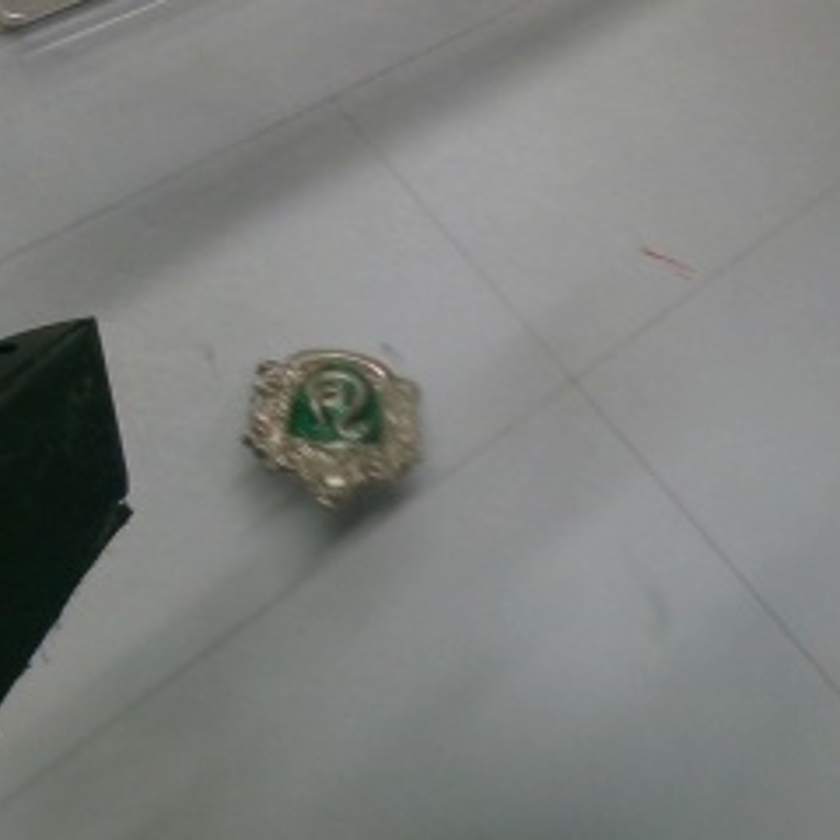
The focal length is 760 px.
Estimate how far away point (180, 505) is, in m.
0.147
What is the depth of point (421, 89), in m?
0.191
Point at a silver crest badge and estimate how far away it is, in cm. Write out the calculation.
Pixel: (334, 411)
Edges: (250, 428), (418, 428)
Size in the image = 418 − 250 = 168 px
Physical size ≈ 3.2 cm
Depth = focal length × physical size ÷ size in the image = 760 × 3.2 ÷ 168 = 14.5 cm
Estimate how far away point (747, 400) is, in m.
0.174
